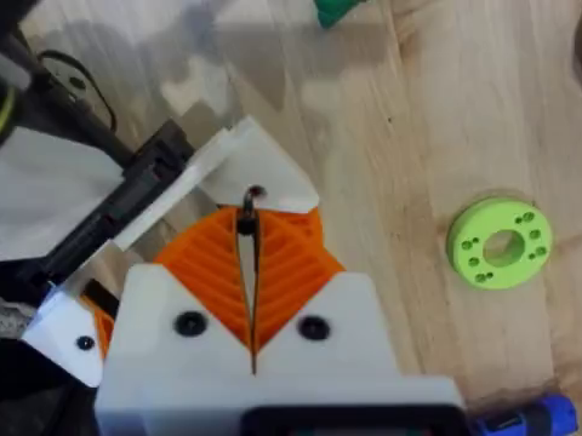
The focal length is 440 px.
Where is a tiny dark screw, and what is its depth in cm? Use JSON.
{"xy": [85, 343], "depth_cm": 24.8}
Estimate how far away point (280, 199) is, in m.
0.222
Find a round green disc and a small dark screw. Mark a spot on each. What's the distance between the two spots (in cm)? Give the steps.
Round green disc: pixel (495, 265), depth ~ 41.1 cm
Small dark screw: pixel (189, 325), depth ~ 14.0 cm
Offset across the image ~ 25.0 cm
Depth offset = 41.1 - 14.0 = 27.1 cm
Total distance = sqrt(offset across the image**2 + depth offset**2) = sqrt(25.0**2 + 27.1**2) = 36.9 cm
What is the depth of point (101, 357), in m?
0.252
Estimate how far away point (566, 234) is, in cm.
42.0
